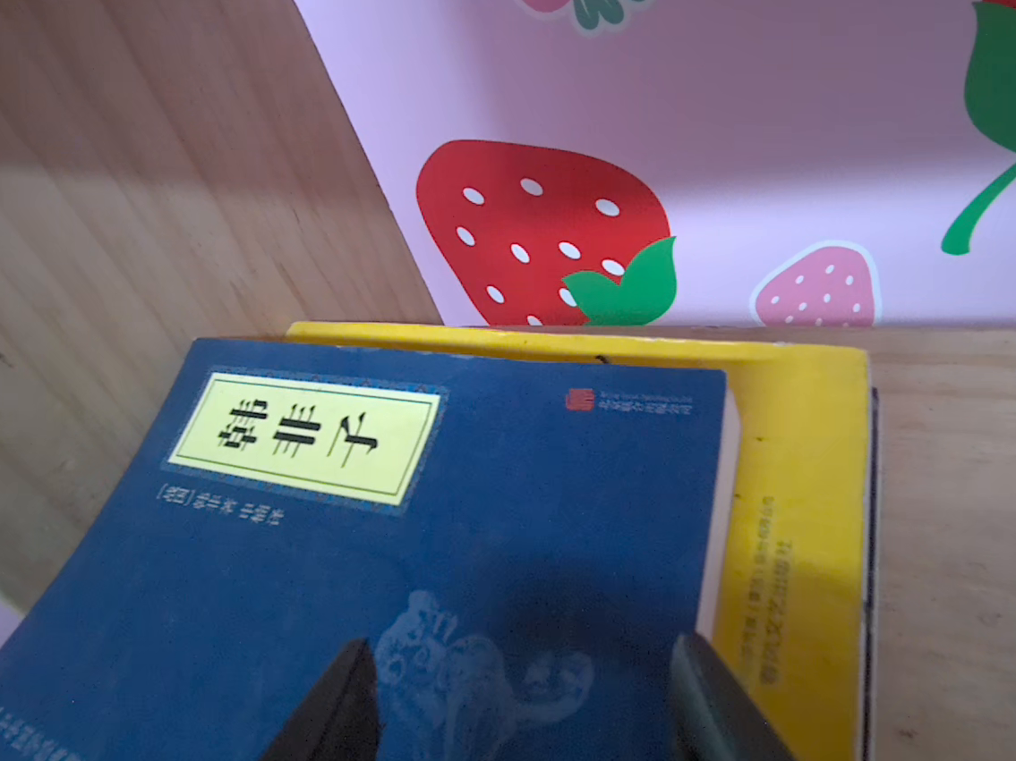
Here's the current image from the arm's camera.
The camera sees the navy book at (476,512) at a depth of 134 millimetres.
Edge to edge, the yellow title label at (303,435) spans 29 millimetres.
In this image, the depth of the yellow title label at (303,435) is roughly 166 millimetres.
